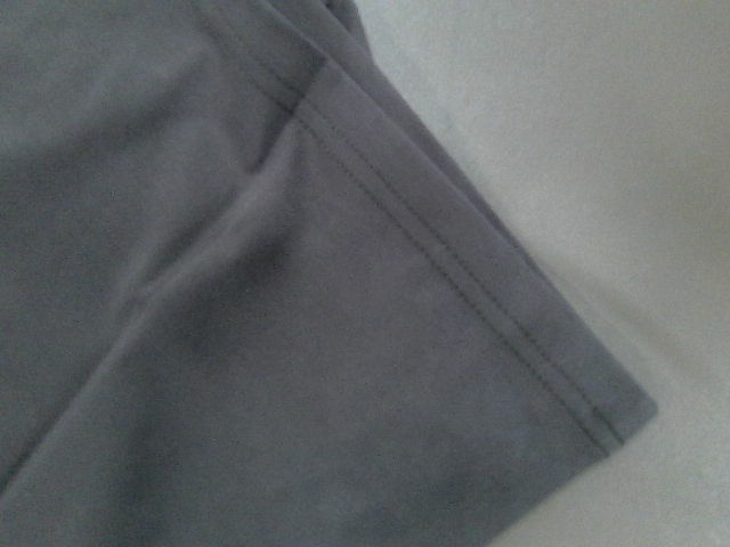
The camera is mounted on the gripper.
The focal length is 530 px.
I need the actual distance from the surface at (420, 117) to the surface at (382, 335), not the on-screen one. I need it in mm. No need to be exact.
Roughly 69 millimetres.
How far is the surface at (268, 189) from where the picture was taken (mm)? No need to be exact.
Roughly 167 millimetres.
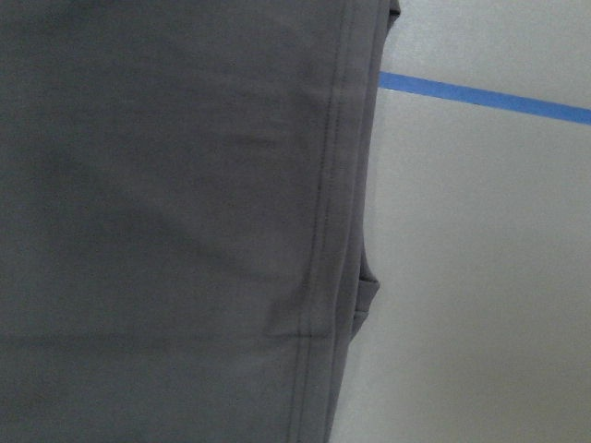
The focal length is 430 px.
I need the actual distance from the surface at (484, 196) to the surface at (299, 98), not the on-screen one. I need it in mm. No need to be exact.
Roughly 130 millimetres.
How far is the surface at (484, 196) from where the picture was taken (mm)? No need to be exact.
Roughly 268 millimetres.
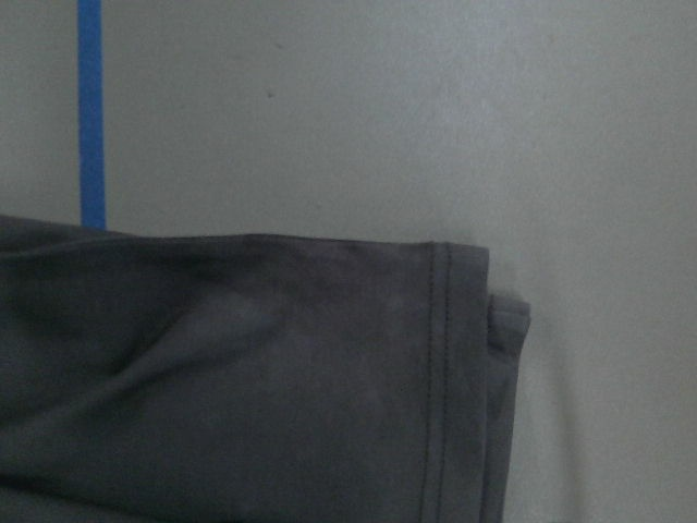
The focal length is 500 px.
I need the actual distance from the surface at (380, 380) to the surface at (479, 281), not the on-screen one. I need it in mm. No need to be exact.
Roughly 54 millimetres.
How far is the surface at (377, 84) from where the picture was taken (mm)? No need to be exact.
Roughly 205 millimetres.
